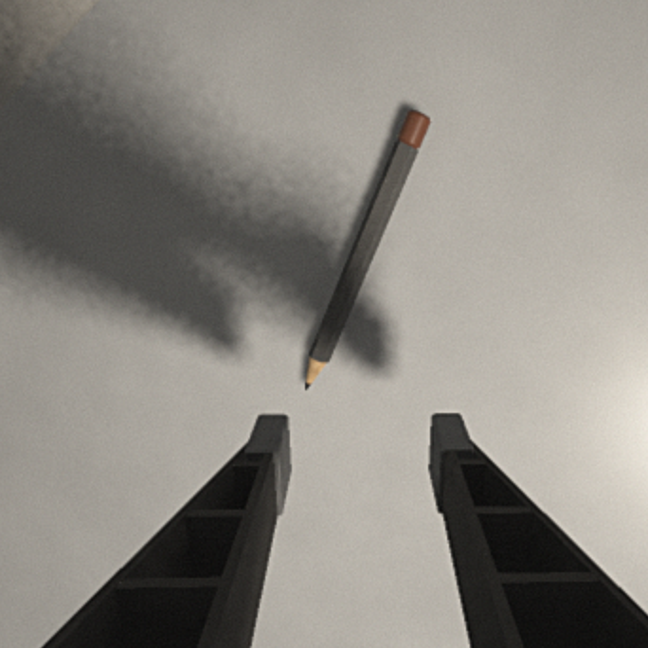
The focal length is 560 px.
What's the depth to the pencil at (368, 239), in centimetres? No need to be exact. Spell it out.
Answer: twenty centimetres
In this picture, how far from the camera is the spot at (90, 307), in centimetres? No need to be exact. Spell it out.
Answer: twenty-four centimetres
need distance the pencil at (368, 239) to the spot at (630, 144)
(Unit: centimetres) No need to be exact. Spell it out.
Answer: nine centimetres
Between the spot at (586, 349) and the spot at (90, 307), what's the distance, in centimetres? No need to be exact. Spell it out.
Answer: twenty centimetres
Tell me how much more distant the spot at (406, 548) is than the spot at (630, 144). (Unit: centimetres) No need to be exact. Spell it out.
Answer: five centimetres
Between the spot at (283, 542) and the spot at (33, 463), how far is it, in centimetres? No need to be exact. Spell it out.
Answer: twelve centimetres
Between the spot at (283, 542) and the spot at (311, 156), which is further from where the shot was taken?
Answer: the spot at (283, 542)
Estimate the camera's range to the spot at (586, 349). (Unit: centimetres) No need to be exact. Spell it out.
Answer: twenty centimetres
